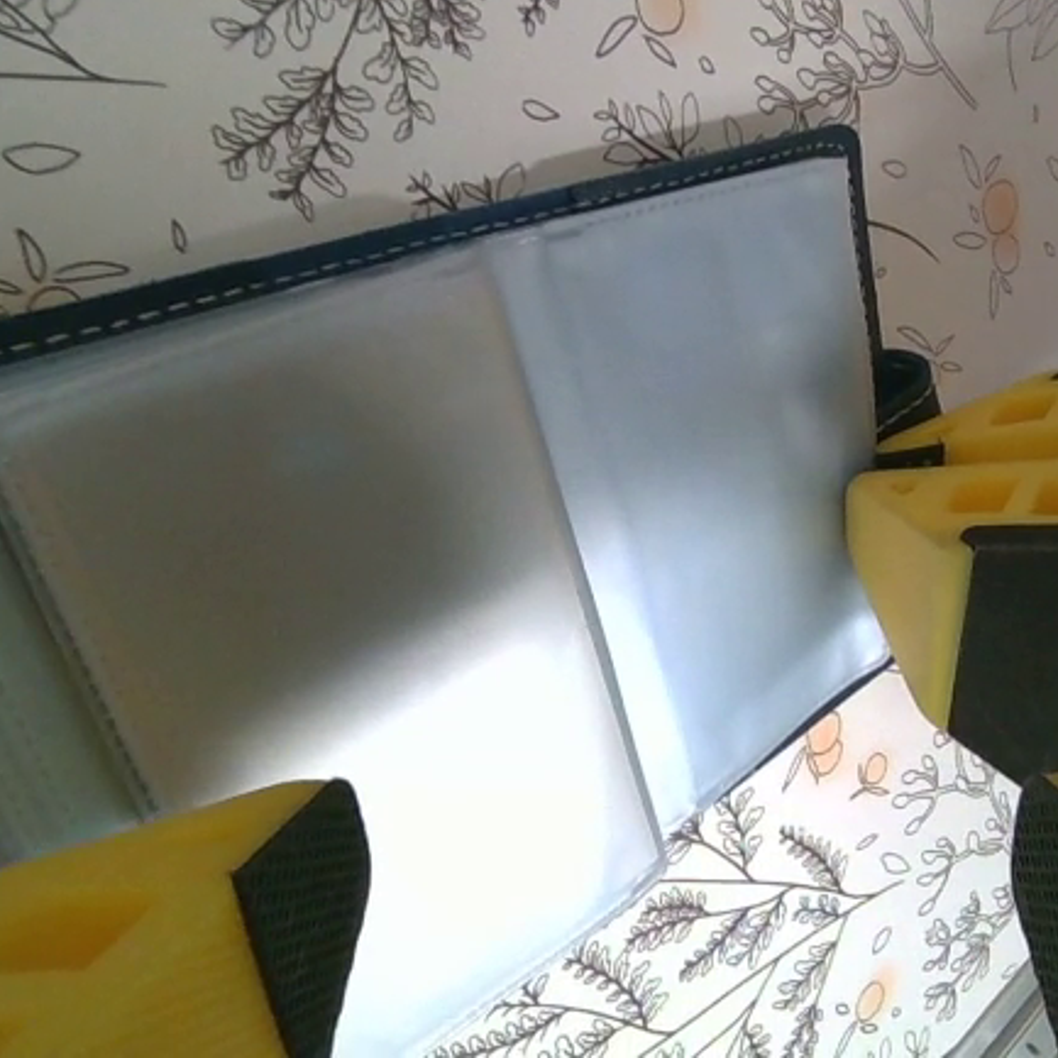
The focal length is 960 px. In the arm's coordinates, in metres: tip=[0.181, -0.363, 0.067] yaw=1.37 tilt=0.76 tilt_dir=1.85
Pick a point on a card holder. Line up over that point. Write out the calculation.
Card holder: at (448, 514)
Going straight down, the gripper lands at: (484, 705)
Error right in the picture ≈ -0.004 m
Error up in the picture ≈ 0.027 m
Picture right, in the arm's axes = (cos(yaw), sin(yaw)) = (cos(1.37), sin(1.37)) = (0.199, 0.980)
Picture up, in the arm's axes = (-sin(yaw), cos(yaw)) = (-0.980, 0.199)
Move = error right × picture right + error up × picture up = -0.004 × (0.199, 0.980) + 0.027 × (-0.980, 0.199) = (-0.027, 0.001) m
Goal = tip + move = (0.181, -0.363) + (-0.027, 0.001) = (0.154, -0.362) m
Distance to move = √((-0.027)² + 0.001²) = 0.027 m
Lined up before moving (within 0.02 m)? 0.027 ≥ 0.02, so no
